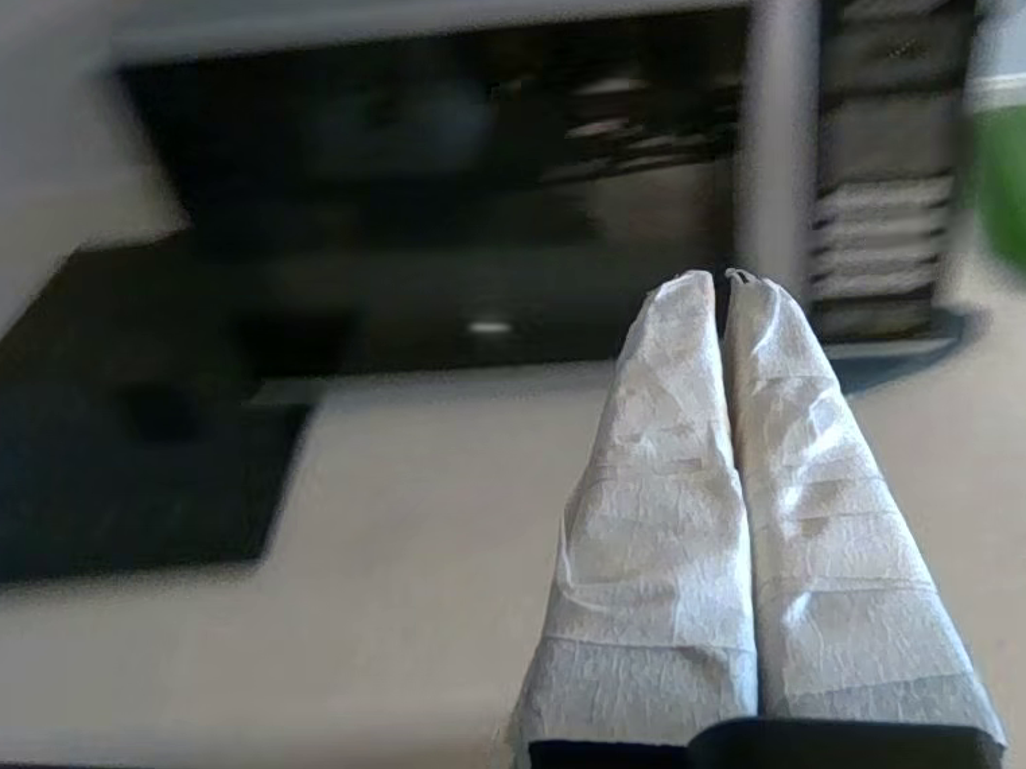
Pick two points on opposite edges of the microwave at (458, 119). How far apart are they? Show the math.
Real size ≈ 45.3 cm
Edges: (143, 133), (962, 99)
Apparent size = √((962 − 143)² + (133 − 99)²) = 820 px
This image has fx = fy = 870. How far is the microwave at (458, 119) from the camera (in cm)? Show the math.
Distance from the camera = focal length × real size ÷ apparent size = 870 × 45.3 ÷ 820 = 48.1 cm
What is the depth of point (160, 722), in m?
0.430
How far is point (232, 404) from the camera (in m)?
0.587
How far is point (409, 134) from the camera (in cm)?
49.1
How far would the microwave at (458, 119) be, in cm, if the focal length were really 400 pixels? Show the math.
Distance from the camera = focal length × real size ÷ apparent size = 400 × 45.3 ÷ 820 = 22.1 cm
